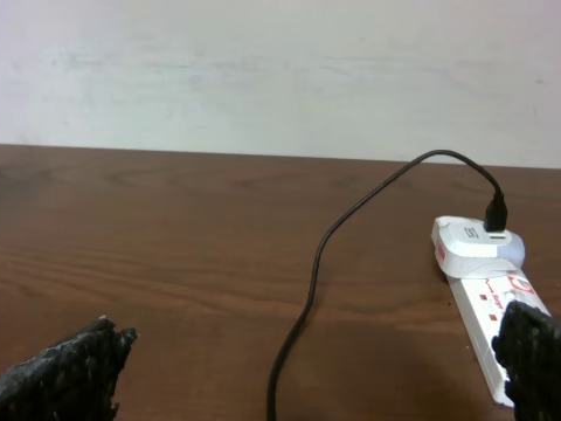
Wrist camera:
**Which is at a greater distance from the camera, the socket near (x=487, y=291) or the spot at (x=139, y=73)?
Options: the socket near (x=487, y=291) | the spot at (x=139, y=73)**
the spot at (x=139, y=73)

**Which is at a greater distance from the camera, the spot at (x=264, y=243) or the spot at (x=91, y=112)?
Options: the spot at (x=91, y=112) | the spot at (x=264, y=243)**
the spot at (x=91, y=112)

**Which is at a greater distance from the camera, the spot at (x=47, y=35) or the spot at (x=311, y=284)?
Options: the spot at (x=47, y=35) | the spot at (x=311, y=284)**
the spot at (x=47, y=35)

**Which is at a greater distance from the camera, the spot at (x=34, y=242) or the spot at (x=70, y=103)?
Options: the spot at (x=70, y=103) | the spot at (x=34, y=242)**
the spot at (x=70, y=103)

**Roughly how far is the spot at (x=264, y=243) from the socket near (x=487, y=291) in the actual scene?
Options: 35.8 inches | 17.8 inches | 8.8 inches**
8.8 inches

